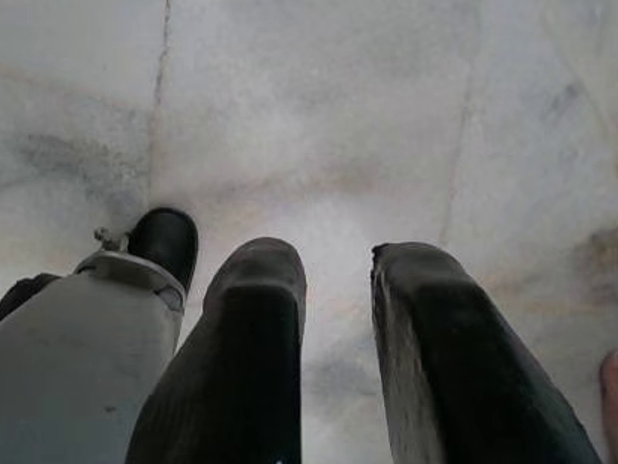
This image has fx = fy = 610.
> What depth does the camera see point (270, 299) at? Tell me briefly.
About 7.2 cm.
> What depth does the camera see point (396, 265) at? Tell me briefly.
About 8.4 cm.
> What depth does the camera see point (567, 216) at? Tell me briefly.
About 68.7 cm.
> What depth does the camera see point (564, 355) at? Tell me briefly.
About 71.7 cm.
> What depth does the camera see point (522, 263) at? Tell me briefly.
About 68.8 cm.
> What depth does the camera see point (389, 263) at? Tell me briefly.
About 8.7 cm.
